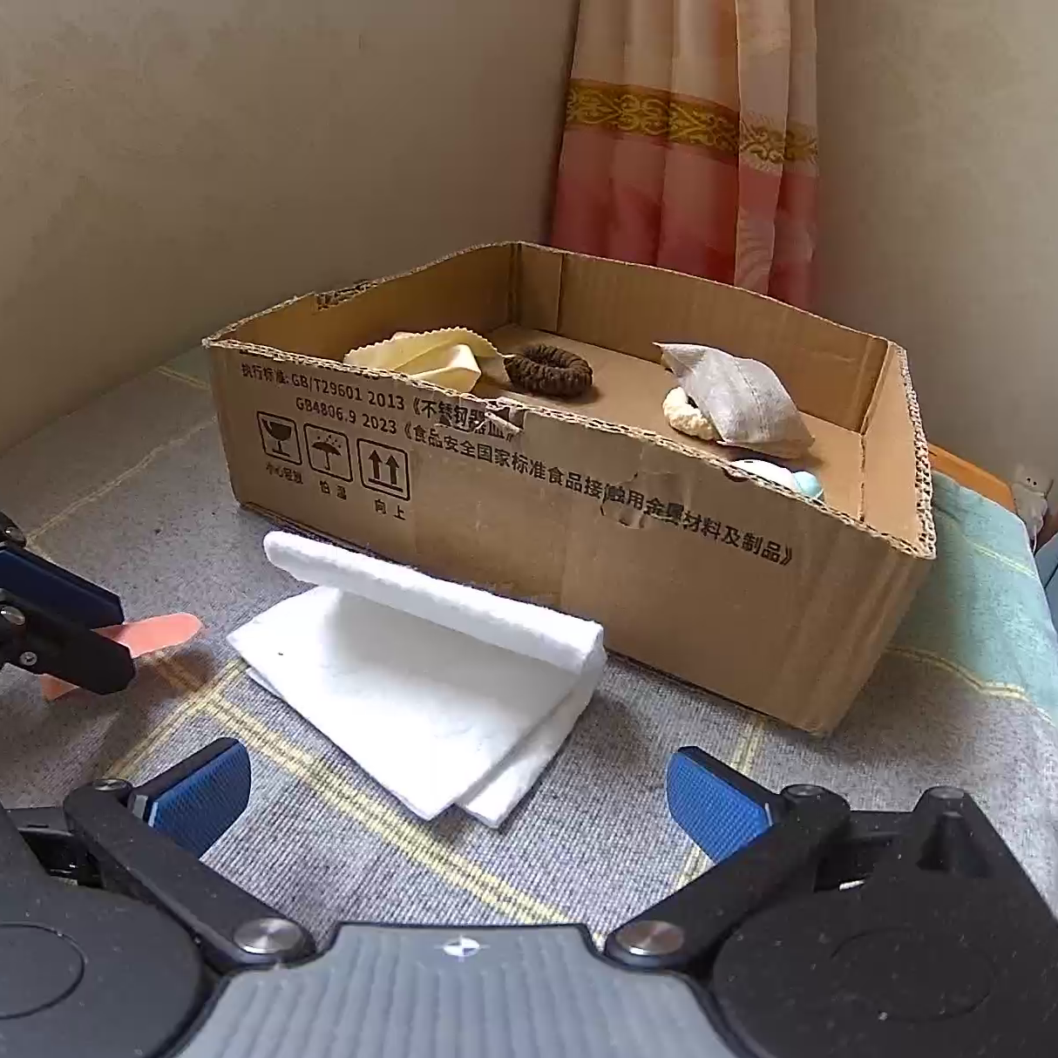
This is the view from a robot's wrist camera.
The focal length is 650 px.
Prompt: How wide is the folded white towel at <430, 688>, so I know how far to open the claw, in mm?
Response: 58 mm

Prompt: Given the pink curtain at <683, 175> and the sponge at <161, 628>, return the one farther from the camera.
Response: Probably the pink curtain.

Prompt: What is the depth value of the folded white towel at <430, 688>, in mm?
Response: Close to 192 mm.

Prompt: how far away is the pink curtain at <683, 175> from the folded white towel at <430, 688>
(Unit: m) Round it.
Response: Roughly 0.75 m.

